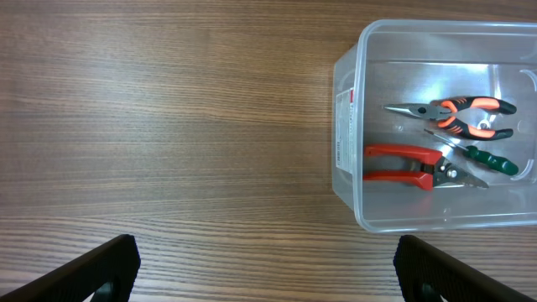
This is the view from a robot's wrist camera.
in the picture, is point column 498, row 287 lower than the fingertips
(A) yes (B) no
A
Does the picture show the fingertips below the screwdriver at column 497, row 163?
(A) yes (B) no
A
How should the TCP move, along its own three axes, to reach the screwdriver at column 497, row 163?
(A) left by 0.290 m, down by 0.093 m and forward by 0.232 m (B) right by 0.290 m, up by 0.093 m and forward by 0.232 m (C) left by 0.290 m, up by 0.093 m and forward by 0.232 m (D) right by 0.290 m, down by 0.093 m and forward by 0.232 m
D
